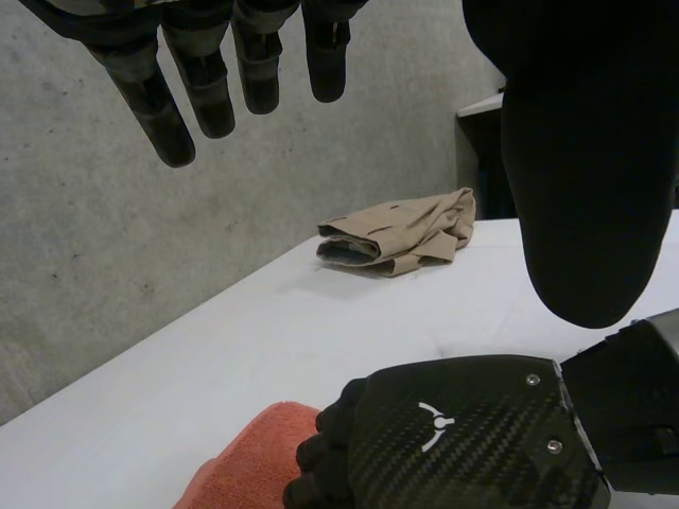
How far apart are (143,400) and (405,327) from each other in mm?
324

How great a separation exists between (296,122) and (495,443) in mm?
925

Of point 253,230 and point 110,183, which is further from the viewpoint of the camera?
point 253,230

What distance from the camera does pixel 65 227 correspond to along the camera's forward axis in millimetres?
602

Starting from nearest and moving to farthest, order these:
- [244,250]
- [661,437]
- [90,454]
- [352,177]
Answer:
[661,437] < [90,454] < [244,250] < [352,177]

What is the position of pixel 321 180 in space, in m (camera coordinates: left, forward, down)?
(0.047, 1.047, -0.194)

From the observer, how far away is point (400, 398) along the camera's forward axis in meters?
0.185

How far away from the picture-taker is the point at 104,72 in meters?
0.643

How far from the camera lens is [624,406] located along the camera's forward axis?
151mm

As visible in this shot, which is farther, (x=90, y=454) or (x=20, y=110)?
(x=20, y=110)

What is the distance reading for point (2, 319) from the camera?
0.545 meters

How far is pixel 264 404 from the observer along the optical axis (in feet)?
1.385

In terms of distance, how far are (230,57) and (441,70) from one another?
103.2 cm

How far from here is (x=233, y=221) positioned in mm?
839

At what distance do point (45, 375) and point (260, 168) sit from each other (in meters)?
0.534

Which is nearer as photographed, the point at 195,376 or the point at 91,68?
the point at 195,376

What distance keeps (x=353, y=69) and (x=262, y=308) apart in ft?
2.574

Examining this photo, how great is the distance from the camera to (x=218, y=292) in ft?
2.649

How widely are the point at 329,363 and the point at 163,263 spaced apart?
40.6 centimetres

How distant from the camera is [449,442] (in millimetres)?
160

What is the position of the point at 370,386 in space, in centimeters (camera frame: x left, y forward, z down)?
(-1.4, 19.8, 6.1)

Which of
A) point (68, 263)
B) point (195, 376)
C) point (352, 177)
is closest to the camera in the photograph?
point (195, 376)

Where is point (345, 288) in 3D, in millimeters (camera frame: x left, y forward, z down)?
(-7, 643, 48)
